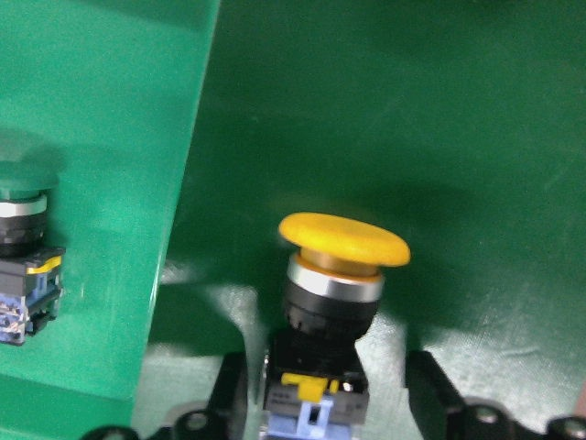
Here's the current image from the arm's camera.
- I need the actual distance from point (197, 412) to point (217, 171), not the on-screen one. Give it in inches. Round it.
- 3 in
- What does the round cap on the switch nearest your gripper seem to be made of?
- Probably plastic.
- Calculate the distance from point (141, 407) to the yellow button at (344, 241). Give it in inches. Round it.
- 4 in
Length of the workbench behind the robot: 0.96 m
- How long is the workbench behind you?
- 0.96 m
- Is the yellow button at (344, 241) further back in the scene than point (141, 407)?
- no
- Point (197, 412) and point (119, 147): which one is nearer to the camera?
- point (197, 412)
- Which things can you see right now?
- I can see a yellow-topped push-button switch, a green-topped one, green surfaces with a raised divider, and my black gripper fingers.
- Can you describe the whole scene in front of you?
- I'm looking down at a push-button switch with a yellow mushroom-shaped top, standing on a dark green surface between the tips of my gripper. To the left, in a brighter green area behind a raised edge, there is a similar switch with a green top, partly cut off by the edge of the view.
